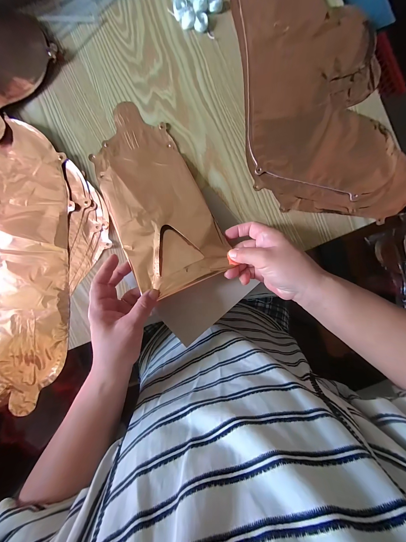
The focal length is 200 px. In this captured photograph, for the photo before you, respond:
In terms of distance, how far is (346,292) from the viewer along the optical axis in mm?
218

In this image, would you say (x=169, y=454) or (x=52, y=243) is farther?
(x=52, y=243)

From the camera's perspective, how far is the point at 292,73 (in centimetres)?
31.5

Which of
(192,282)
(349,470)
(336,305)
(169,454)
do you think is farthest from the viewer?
(192,282)

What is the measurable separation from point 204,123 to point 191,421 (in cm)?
39.8

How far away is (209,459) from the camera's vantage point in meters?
0.174

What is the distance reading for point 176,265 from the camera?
0.282 metres

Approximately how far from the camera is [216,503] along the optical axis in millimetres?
150

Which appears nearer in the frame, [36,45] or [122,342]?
[122,342]

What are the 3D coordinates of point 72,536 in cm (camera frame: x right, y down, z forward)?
(-10.4, 21.0, 16.2)

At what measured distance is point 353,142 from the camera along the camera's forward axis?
318mm

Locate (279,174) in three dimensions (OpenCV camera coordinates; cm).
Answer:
(11.9, -14.9, 31.7)

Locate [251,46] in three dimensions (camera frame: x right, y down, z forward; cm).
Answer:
(7.5, -34.5, 31.5)

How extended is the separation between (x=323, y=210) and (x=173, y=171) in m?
0.240

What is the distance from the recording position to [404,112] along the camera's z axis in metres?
0.568

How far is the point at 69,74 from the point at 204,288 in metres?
0.391

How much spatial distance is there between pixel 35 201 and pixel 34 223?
3.5 centimetres

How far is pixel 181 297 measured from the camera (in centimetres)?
31.9

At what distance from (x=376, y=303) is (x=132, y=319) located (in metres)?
0.268

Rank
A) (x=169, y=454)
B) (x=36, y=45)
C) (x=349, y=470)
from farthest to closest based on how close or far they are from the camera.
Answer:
(x=36, y=45)
(x=169, y=454)
(x=349, y=470)

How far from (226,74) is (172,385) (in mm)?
468

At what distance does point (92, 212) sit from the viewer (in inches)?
12.49

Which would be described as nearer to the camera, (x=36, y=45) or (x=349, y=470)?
(x=349, y=470)
